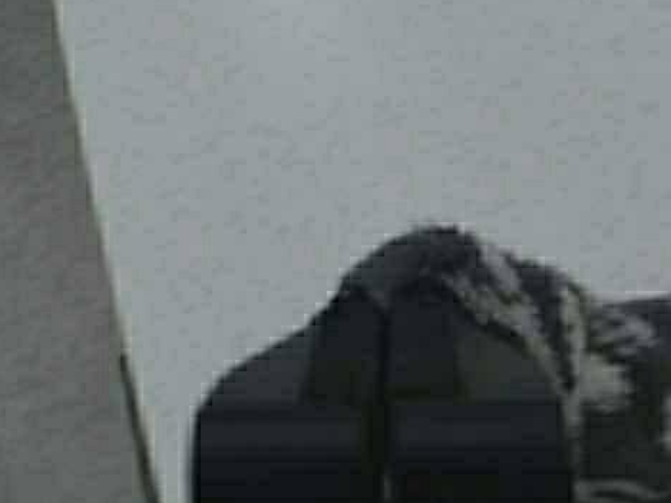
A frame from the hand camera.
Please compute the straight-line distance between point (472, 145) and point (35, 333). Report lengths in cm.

136.0 cm

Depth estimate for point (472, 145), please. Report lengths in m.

0.361 m

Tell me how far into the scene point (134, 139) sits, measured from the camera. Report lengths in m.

0.425 m

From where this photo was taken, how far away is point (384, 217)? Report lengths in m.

0.346 m

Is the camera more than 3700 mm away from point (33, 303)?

no

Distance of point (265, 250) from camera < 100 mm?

no

